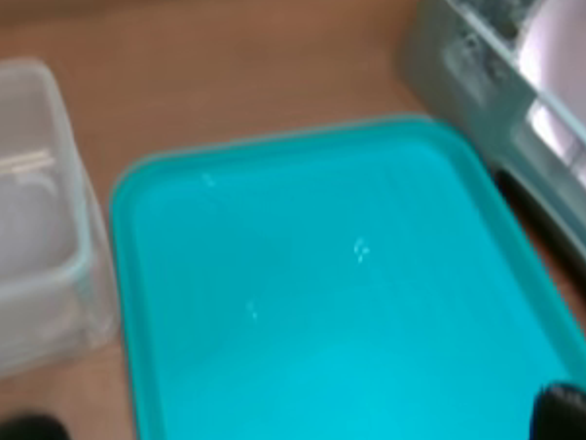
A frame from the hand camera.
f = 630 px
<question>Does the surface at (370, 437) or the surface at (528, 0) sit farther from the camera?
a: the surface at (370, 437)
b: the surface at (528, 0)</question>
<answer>b</answer>
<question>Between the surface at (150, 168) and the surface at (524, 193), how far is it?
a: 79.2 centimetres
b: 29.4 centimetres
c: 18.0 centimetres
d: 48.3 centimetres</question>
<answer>b</answer>
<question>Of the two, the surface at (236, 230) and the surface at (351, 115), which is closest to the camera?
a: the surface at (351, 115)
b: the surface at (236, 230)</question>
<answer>b</answer>
